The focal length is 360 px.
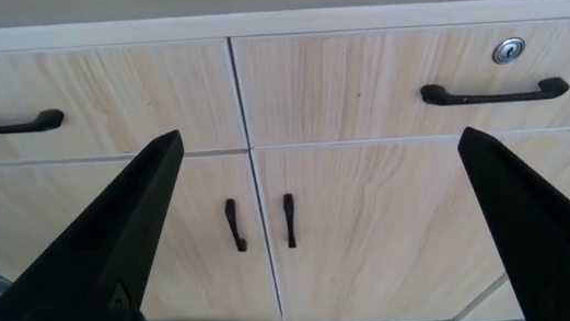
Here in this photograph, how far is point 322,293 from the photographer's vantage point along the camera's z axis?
0.738 meters

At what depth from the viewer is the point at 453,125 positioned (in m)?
0.368

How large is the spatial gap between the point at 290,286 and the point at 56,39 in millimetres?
567

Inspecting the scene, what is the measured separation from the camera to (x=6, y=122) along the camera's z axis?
0.360 m

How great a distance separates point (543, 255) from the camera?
0.270 ft

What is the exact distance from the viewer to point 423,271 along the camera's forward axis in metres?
0.678

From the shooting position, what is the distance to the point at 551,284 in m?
0.079

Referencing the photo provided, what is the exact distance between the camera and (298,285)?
69.3 centimetres

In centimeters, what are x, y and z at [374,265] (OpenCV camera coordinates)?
(15.9, 18.5, 63.0)

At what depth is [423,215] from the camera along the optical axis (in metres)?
0.503

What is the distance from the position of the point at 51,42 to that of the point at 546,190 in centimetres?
34.2

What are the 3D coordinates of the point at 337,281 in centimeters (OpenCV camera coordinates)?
(10.1, 22.9, 68.6)

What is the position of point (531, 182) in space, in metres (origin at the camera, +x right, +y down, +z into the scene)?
(0.066, 0.006, 0.093)

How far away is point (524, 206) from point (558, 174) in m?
0.473

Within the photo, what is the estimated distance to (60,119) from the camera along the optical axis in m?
0.355

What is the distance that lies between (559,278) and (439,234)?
1.694ft
